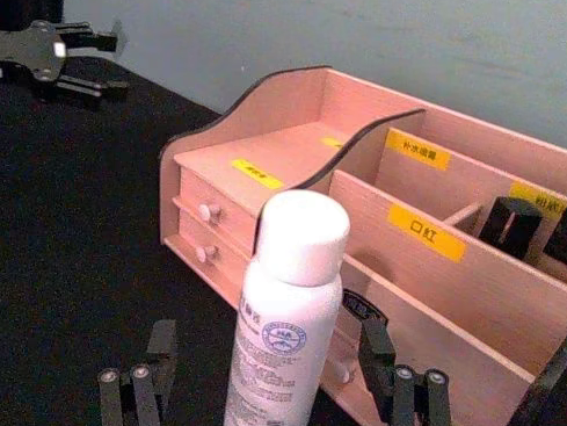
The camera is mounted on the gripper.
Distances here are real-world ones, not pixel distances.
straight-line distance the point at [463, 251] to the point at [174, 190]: 21.6 cm.
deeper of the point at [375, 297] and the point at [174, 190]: The point at [174, 190].
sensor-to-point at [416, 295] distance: 29.7 cm.
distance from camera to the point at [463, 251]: 26.6 cm.
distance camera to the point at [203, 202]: 34.3 cm.
